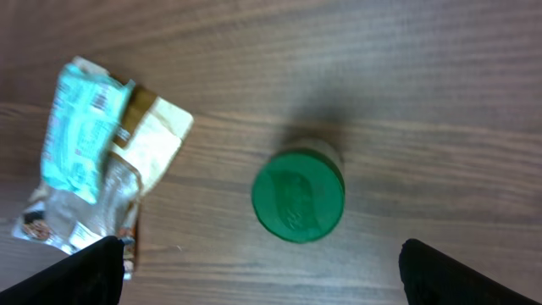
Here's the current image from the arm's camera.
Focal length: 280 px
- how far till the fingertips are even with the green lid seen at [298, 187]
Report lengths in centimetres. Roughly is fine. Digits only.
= 9
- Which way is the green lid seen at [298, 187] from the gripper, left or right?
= right
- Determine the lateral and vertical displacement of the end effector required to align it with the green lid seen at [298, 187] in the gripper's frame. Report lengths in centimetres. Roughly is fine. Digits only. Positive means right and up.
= [2, -3]
